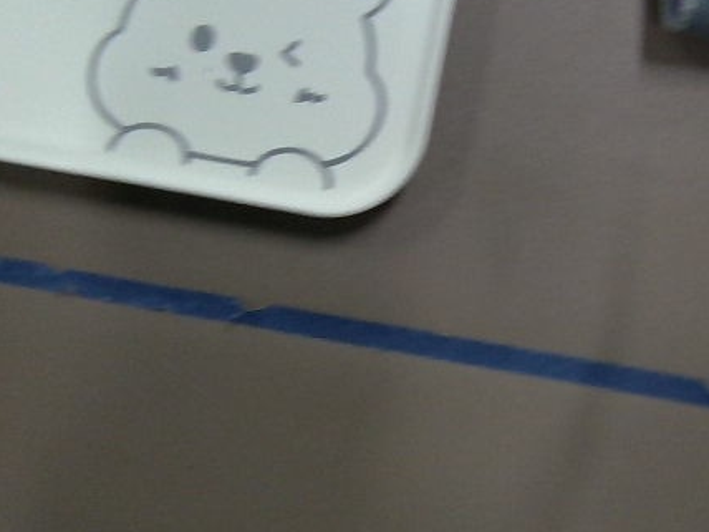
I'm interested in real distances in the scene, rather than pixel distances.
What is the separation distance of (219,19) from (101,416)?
158 millimetres

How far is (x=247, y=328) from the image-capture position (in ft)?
0.968

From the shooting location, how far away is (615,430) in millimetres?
283

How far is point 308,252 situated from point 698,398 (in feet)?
0.518

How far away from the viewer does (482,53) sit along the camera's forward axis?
0.966 ft

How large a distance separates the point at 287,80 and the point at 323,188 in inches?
1.74

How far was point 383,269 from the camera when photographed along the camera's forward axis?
11.52 inches

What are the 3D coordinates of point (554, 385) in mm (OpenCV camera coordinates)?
(76, 45, 285)

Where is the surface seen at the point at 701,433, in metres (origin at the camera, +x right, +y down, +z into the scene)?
(0.131, 0.063, 0.280)

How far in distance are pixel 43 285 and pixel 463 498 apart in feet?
0.583

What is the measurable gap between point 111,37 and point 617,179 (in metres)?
0.202

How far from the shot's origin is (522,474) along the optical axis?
0.934 feet

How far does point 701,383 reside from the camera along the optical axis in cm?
28.1

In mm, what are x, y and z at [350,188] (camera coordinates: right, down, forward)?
(-1, -30, 292)

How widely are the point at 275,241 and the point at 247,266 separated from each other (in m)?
0.014

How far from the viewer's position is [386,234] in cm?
29.3

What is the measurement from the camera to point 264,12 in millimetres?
300

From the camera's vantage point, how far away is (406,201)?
0.963ft
